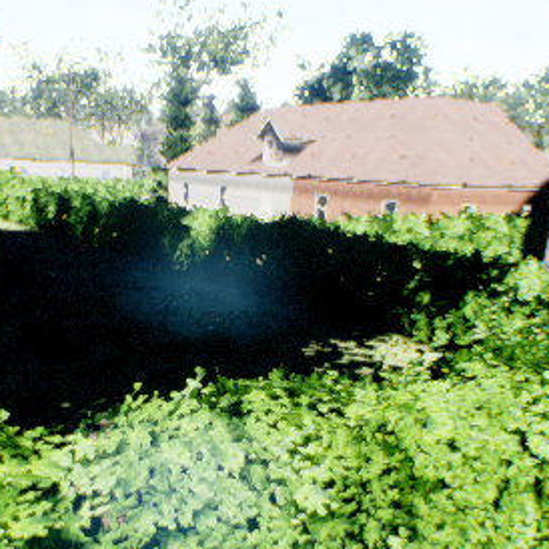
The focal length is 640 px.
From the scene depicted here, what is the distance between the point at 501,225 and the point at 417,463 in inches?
1021

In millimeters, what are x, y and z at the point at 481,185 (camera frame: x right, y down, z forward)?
(9793, -3982, 33620)

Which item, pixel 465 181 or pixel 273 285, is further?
pixel 465 181

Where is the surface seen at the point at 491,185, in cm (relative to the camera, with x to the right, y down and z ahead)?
(1041, -403, 3414)

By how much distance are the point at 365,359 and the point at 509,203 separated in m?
24.0

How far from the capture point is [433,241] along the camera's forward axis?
88.5 feet

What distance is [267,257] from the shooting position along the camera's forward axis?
848 inches

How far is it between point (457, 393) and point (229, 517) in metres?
2.90

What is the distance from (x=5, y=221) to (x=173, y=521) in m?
38.7

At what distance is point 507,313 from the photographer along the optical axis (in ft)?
46.2

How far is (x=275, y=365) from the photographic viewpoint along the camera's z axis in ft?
44.2

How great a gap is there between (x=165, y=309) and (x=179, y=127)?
38416 millimetres

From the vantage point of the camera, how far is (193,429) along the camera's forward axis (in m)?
4.75

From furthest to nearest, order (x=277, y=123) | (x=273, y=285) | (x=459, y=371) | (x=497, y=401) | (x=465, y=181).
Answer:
(x=277, y=123) → (x=465, y=181) → (x=273, y=285) → (x=459, y=371) → (x=497, y=401)

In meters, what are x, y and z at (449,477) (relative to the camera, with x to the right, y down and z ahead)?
(1.43, 1.71, 5.33)

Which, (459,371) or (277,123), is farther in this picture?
(277,123)

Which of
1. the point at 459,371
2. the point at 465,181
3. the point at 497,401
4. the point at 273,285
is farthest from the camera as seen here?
the point at 465,181

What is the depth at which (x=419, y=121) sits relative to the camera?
36966mm

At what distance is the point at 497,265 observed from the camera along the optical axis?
50.1 feet

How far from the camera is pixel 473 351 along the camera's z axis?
22.1ft

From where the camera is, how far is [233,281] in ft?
75.8

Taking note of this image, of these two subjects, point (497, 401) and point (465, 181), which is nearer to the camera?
point (497, 401)

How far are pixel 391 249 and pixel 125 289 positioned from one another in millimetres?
8490
